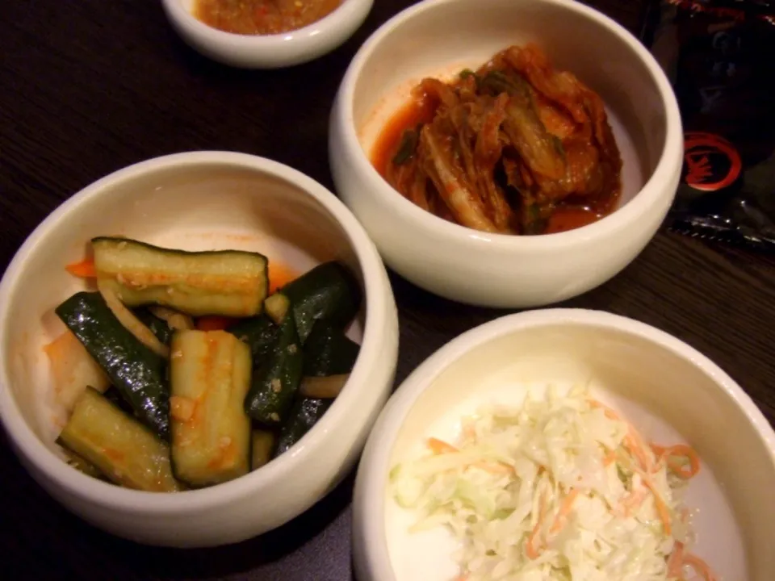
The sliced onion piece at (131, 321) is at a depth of 0.276 meters.
